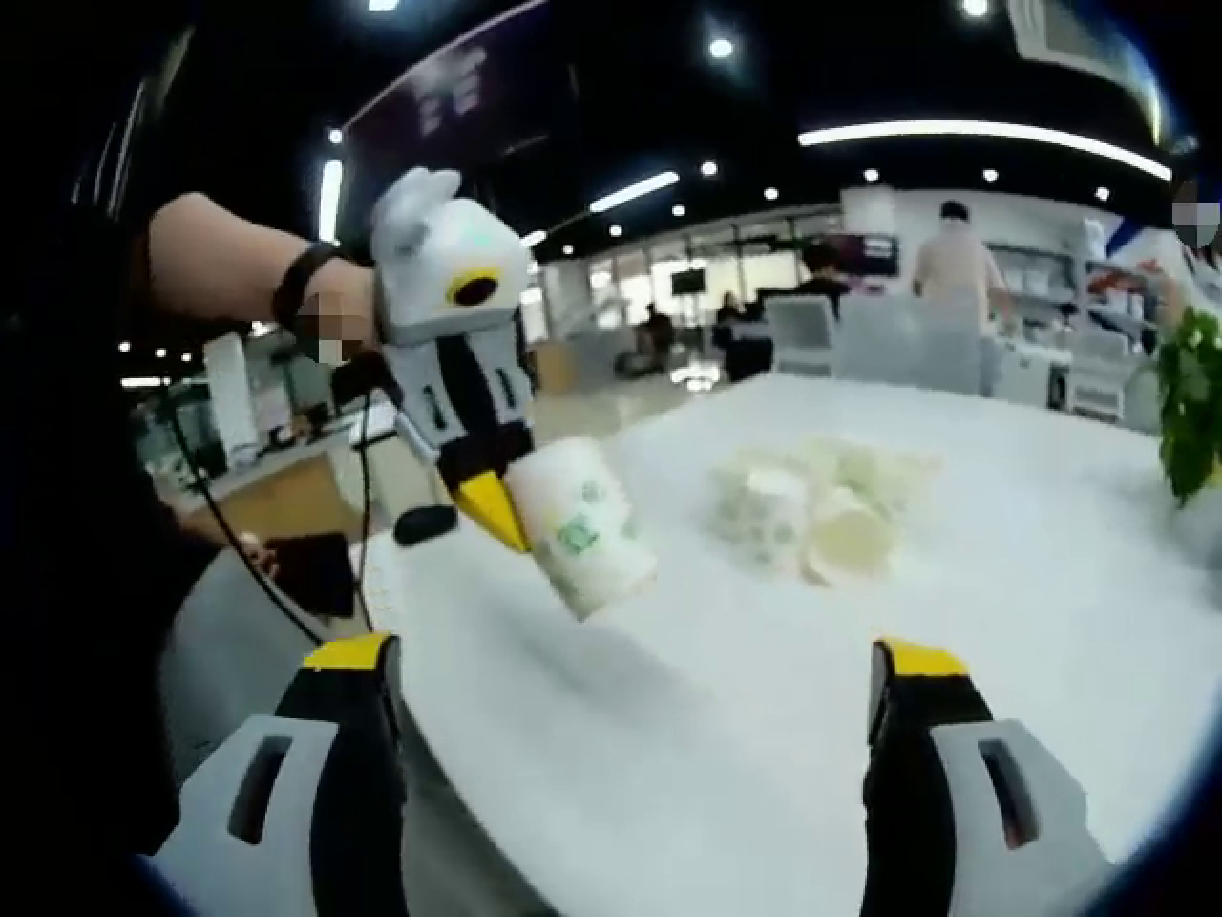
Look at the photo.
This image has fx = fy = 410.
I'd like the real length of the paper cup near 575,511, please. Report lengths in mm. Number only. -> 84
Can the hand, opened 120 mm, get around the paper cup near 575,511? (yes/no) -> Yes
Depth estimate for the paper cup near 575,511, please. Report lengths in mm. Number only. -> 197
